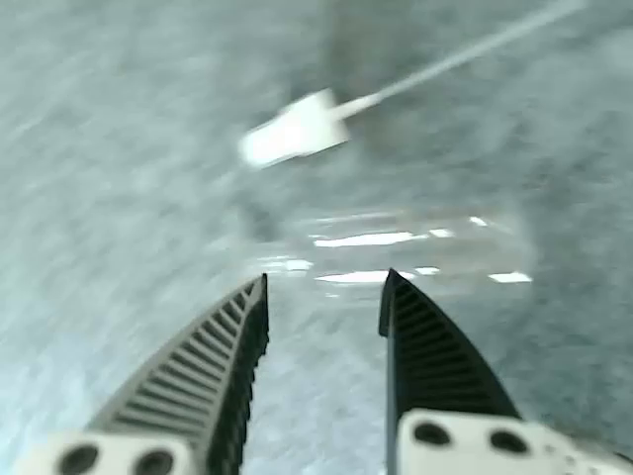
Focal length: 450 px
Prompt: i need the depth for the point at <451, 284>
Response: 19.5 centimeters

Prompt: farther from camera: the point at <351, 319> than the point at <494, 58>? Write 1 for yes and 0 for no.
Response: 1

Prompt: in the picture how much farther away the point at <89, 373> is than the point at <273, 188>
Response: 3.7 centimeters

